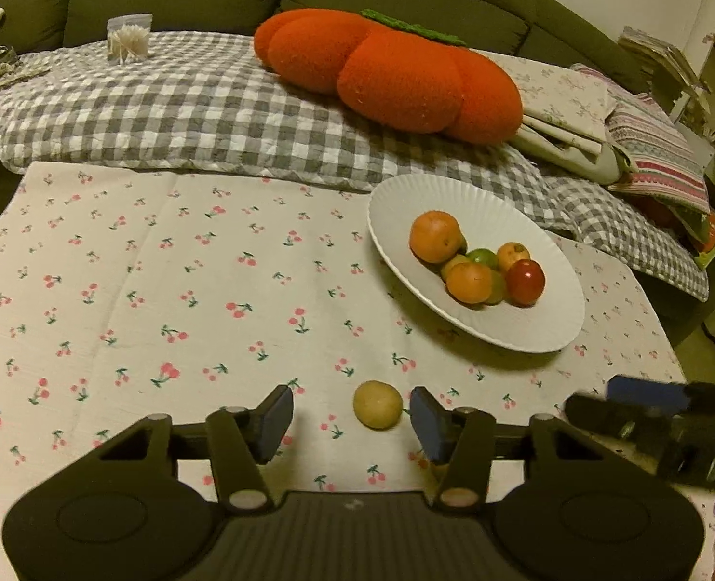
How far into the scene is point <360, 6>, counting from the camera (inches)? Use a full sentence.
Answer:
The range from the camera to point <360, 6> is 24.6 in.
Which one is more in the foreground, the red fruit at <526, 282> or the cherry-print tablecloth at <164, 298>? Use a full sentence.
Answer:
Measured from the camera, the closer of the red fruit at <526, 282> and the cherry-print tablecloth at <164, 298> is the cherry-print tablecloth.
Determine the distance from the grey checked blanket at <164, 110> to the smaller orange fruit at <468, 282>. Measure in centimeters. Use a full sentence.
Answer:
The grey checked blanket at <164, 110> and the smaller orange fruit at <468, 282> are 32.8 cm apart.
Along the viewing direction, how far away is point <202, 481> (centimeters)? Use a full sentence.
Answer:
Along the camera's viewing axis, point <202, 481> is 15.0 cm out.
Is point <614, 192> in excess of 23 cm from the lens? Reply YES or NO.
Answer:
YES.
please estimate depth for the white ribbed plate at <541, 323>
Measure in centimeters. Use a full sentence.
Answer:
The white ribbed plate at <541, 323> appears at a camera distance of 26.4 cm.
